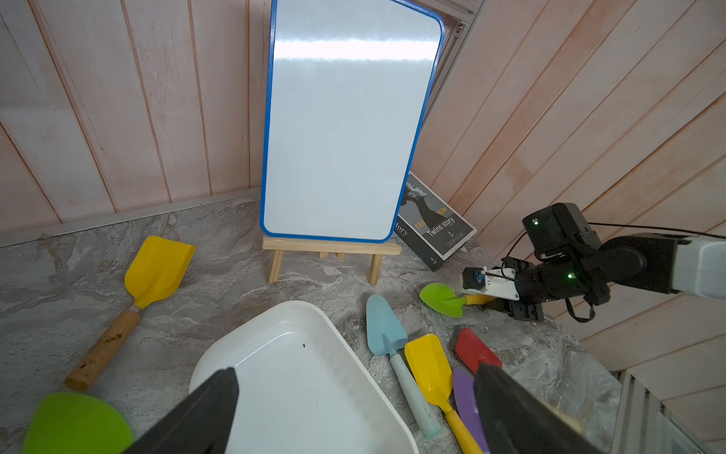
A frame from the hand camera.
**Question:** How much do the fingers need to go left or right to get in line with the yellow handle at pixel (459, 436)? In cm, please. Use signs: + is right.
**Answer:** 14.2

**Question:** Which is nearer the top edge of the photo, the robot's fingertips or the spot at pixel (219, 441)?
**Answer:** the robot's fingertips

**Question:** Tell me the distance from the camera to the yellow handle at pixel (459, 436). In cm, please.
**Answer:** 34.5

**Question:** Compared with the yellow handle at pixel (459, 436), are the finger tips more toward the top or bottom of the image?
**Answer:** top

